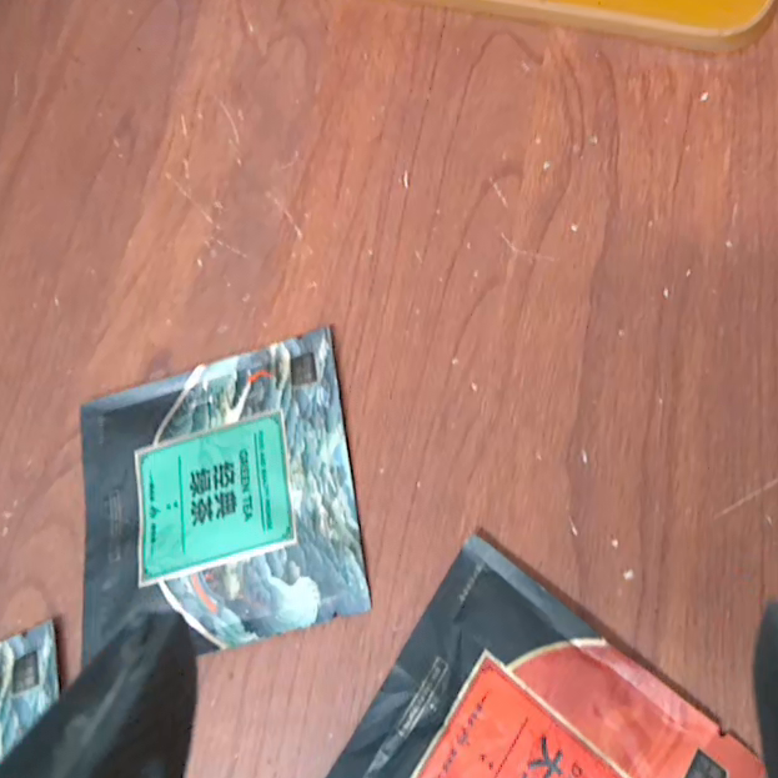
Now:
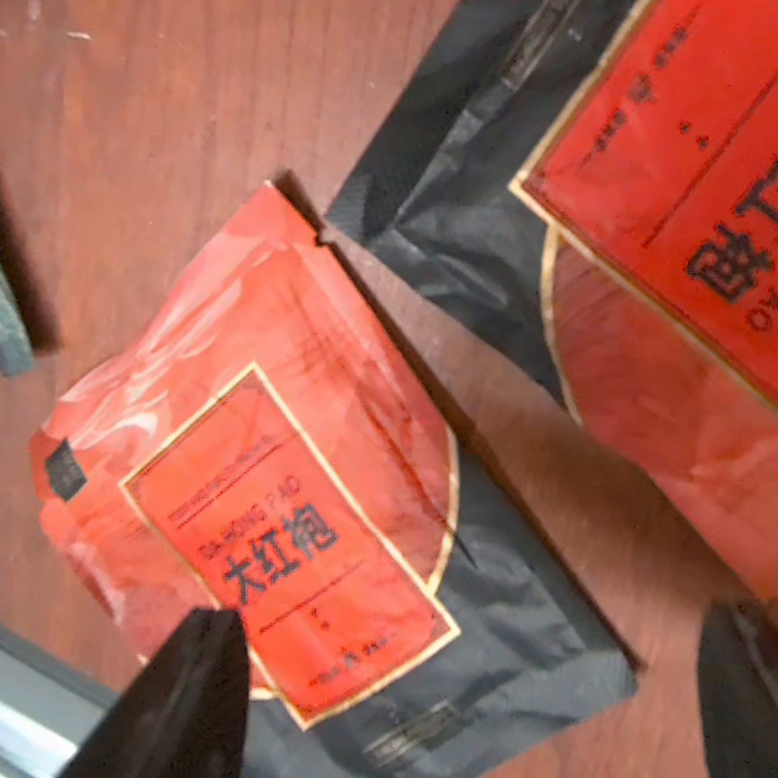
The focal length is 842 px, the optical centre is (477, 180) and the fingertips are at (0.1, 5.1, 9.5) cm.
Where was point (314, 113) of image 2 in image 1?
[296, 753]
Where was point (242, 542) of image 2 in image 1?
out of view
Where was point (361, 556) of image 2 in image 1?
out of view
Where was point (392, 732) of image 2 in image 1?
out of view
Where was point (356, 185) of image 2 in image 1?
out of view
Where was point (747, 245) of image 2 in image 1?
out of view
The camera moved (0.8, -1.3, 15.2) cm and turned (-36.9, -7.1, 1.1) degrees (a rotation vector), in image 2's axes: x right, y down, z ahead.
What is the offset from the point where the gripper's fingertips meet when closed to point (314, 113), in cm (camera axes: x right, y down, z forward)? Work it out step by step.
Match in image 1: (296, 753)
Lens distortion: small
With the camera's turn undone = (296, 753) rotated by (36.9, 7.1, -1.1) degrees = (432, 139)
Disparity in x = 432 - 314 = 118 px
Pixels from centre = 432 - 477 = -45 px
Depth = (focal length * move right - pixels from centre * move ahead) / disparity = (842 * 0.8 - (-45) * 15.2) / 118 = (673.6 - (-684)) / 118 = 1357.6 / 118 = 11.5 cm
Right of the camera = (x - centre x) * depth / focal length = (314 - 477) * 11.5 / 842 = -2.2 cm
Down from the camera = (y - centre y) * depth / focal length = (113 - 180) * 11.5 / 842 = -0.9 cm
From the fingertips = (right, down, depth) - fingertips = (-2.2, -0.9, 11.5) - (0.1, 5.1, 9.5) = (-2.3, -6.0, 2.0) cm
Between the fingers? no
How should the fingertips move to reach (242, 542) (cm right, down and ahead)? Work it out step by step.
Match in image 1: out of view, so can't triangulate
Depth by eye ~ 13.9 cm
Right of the camera ~ -3.9 cm
Down from the camera ~ 5.6 cm
From the fingertips = (right, down, depth) - fingertips = (-3.9, 5.6, 13.9) - (0.1, 5.1, 9.5) = (-4.0, 0.5, 4.4) cm
Between the fingers? no
